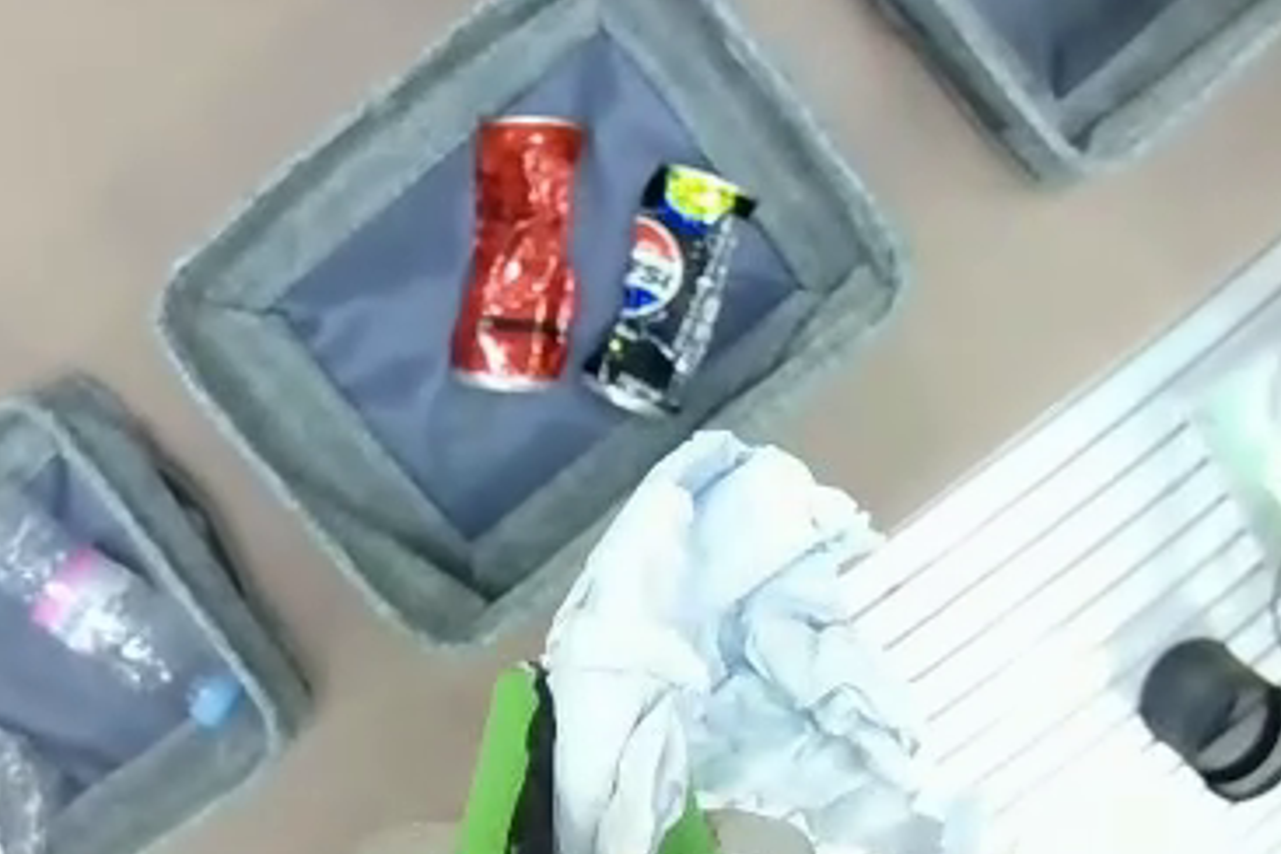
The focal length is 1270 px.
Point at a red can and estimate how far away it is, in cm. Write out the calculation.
Pixel: (509, 348)
Edge pixels: (505, 391), (539, 117)
Size in the image = sqrt((539 - 505)^2 + (391 - 117)^2) = 276 px
Physical size: about 12.5 cm
Distance = focal length * physical size / size in the image = 1270 * 12.5 / 276 = 57.5 cm
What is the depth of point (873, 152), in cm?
60.1
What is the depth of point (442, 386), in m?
0.622
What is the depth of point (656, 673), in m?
0.135
